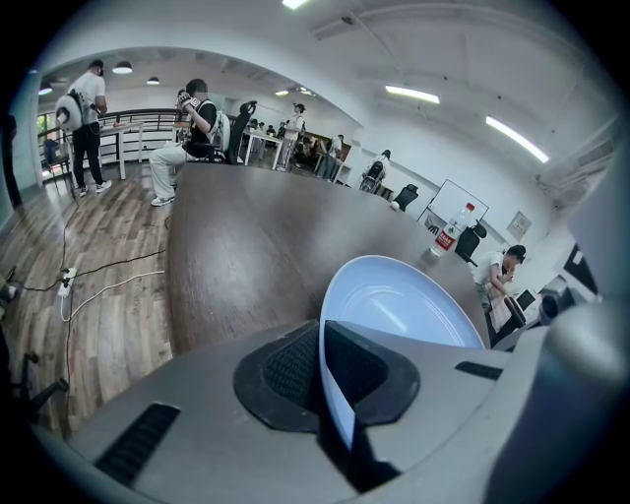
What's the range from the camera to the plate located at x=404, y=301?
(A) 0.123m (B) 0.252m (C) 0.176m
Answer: (C) 0.176m
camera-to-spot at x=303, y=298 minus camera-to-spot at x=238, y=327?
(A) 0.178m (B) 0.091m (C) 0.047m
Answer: (C) 0.047m
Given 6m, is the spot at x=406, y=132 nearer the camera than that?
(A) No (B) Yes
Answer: (B) Yes
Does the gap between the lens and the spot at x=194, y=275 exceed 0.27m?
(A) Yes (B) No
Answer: (B) No
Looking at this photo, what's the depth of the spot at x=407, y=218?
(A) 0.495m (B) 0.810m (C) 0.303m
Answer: (B) 0.810m
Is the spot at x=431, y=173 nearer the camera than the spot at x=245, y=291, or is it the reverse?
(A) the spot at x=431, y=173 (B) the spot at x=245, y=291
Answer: (B) the spot at x=245, y=291
